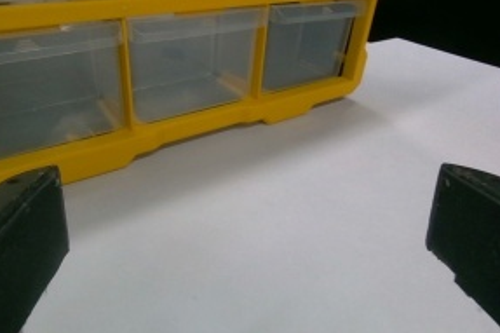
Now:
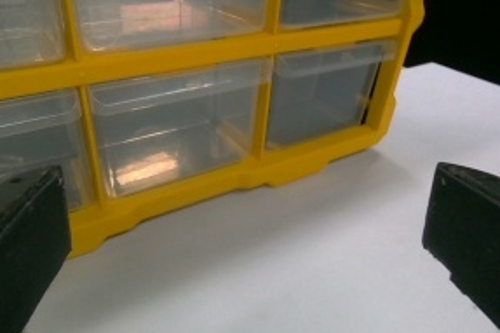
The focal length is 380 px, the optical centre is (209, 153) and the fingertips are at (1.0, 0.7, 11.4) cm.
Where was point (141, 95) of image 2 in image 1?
[168, 29]
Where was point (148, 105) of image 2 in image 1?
[174, 37]
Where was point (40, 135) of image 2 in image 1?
[87, 60]
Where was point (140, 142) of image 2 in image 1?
[155, 88]
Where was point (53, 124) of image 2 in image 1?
[99, 47]
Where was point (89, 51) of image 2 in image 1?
out of view
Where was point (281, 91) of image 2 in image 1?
[274, 38]
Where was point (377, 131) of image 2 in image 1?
[352, 81]
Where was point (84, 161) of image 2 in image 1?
[118, 87]
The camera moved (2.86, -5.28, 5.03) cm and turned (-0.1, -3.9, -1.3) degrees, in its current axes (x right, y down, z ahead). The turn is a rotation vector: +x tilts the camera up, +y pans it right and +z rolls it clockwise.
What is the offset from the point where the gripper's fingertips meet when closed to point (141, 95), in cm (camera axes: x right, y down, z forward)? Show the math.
Same point in image 1: (168, 29)
Lens distortion: small
With the camera's turn undone = (168, 29) rotated by (0.1, 3.9, 1.3) degrees = (197, 28)
Shift in y = 28 - 95 = -67 px
Pixels from centre = 28 - 153 = -125 px
Depth = (focal length * move down - pixels from centre * move ahead) / shift = (380 * (-5.28) - (-125) * 5.03) / (-67) = (-2006.4 - (-628.75)) / (-67) = -1377.65 / (-67) = 20.6 cm
Right of the camera = (x - centre x) * depth / focal length = (141 - 209) * 20.6 / 380 = -3.7 cm
Down from the camera = (y - centre y) * depth / focal length = (95 - 153) * 20.6 / 380 = -3.1 cm
Offset = (right, down, depth) - fingertips = (-3.7, -3.1, 20.6) - (1.0, 0.7, 11.4) = (-4.7, -3.8, 9.2) cm
Between the fingers? no
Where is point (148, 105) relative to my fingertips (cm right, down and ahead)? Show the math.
Same point in image 1: (174, 37)
Lens distortion: small
With the camera's turn undone = (174, 37) rotated by (0.1, 3.9, 1.3) degrees = (203, 36)
Shift in y = 36 - 105 = -69 px
Pixels from centre = 36 - 153 = -117 px
Depth = (focal length * move down - pixels from centre * move ahead) / shift = (380 * (-5.28) - (-117) * 5.03) / (-69) = (-2006.4 - (-588.51)) / (-69) = -1417.89 / (-69) = 20.5 cm
Right of the camera = (x - centre x) * depth / focal length = (148 - 209) * 20.5 / 380 = -3.3 cm
Down from the camera = (y - centre y) * depth / focal length = (105 - 153) * 20.5 / 380 = -2.6 cm
Offset = (right, down, depth) - fingertips = (-3.3, -2.6, 20.5) - (1.0, 0.7, 11.4) = (-4.3, -3.3, 9.1) cm
Between the fingers? no
